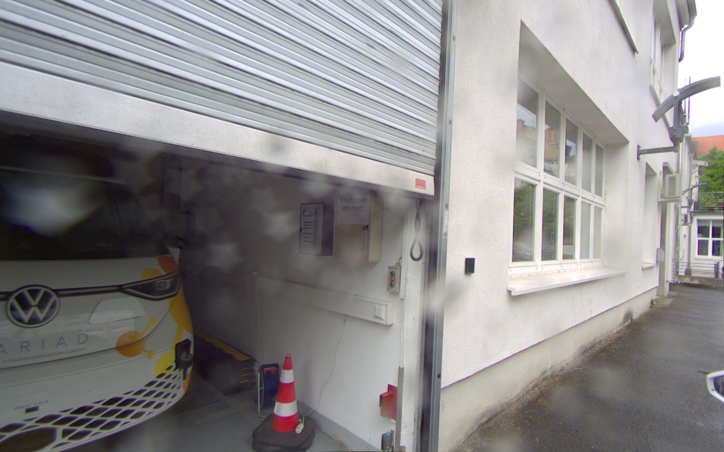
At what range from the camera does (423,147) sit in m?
2.12

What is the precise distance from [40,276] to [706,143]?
260 feet

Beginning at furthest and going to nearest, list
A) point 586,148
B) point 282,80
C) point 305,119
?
point 586,148 > point 305,119 > point 282,80

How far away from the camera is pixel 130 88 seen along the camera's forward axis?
3.72 ft

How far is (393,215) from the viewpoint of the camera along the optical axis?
2376 mm

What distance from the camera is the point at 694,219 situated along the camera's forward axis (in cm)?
2395

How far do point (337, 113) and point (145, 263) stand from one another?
1.86 meters

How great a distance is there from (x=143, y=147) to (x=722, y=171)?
60848 mm

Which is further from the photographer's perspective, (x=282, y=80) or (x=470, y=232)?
(x=470, y=232)

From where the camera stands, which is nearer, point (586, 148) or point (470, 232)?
point (470, 232)

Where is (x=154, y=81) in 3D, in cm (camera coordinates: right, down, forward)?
(-65, -44, 115)

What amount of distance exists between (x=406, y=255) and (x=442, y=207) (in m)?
0.36

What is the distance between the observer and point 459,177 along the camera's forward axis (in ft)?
7.81

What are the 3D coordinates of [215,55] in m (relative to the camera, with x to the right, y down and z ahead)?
(-0.42, -0.47, 1.04)

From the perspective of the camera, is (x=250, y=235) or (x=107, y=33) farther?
(x=250, y=235)

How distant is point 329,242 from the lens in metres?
2.58

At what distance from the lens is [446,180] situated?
235 cm

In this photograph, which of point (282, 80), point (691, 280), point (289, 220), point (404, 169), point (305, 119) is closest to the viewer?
point (282, 80)

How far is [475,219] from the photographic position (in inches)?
100

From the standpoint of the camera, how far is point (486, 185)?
2695 millimetres

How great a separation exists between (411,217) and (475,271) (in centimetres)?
68

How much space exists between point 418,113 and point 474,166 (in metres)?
0.69

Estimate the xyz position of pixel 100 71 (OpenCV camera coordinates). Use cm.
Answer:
(-76, -44, 107)
